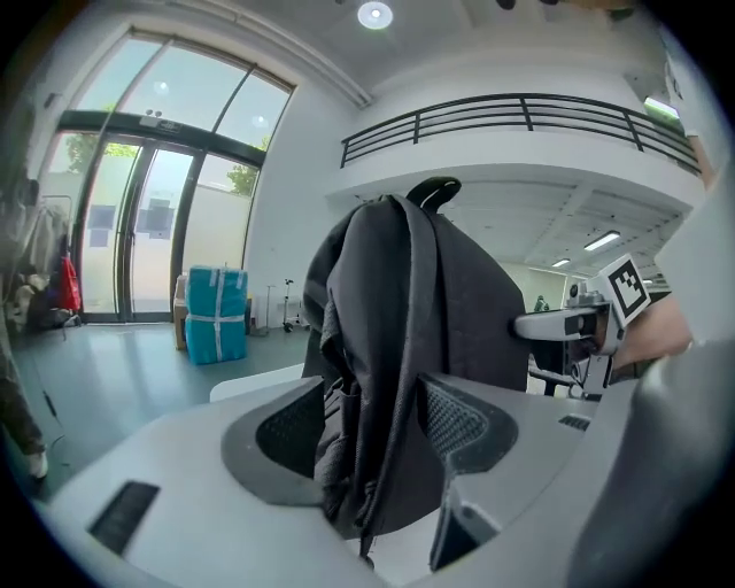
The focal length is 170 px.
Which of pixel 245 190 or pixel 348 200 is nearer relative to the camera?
pixel 245 190

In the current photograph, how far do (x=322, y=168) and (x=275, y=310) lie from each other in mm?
2547

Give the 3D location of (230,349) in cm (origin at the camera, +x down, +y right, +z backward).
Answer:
(56.0, -130.8, -135.4)

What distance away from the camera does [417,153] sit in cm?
179.1

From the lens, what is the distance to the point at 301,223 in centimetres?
262.8

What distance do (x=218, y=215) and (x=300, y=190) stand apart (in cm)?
130.0

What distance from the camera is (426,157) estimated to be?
1724 mm

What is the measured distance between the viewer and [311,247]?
2863mm

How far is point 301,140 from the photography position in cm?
223.1

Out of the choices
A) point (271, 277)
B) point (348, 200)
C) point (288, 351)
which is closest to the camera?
point (288, 351)

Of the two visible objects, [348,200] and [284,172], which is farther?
[348,200]

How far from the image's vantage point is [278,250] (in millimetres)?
2450

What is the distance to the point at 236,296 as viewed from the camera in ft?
4.441

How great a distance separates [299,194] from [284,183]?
0.981ft

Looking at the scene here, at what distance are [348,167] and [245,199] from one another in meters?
1.720

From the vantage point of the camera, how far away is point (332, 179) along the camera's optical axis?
2762 millimetres

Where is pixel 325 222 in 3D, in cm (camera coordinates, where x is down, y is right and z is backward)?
(-124.8, -75.3, -295.5)

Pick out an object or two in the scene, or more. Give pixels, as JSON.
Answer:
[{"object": "backpack", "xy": [402, 343]}]
